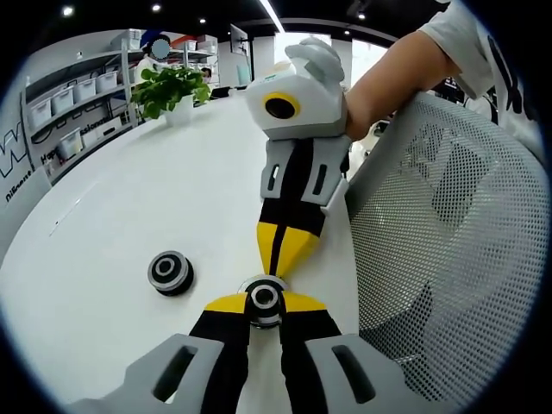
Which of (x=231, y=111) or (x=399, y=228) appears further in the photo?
(x=231, y=111)

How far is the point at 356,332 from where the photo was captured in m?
0.114

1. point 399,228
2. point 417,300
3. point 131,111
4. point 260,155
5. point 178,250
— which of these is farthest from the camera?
point 131,111

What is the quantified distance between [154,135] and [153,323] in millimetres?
716

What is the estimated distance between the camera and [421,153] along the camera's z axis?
0.494 ft

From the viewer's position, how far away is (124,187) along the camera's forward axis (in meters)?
0.287

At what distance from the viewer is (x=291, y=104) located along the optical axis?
11.2cm

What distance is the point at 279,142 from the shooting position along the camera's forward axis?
171 mm

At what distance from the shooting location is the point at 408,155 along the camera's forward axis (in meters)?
0.171

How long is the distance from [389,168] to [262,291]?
0.692ft

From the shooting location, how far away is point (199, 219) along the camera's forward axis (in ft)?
0.705

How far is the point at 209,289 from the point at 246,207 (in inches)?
4.53

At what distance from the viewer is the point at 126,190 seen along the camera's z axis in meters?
0.280

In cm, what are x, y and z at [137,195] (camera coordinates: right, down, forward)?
(-24.4, -2.8, 26.3)

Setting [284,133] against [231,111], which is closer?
[284,133]

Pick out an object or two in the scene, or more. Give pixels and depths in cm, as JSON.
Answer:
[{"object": "wheel", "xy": [265, 296], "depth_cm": 12.8}]

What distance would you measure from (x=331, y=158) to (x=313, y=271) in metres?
0.102

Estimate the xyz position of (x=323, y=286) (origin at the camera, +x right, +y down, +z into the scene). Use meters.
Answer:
(0.045, 0.068, 0.149)
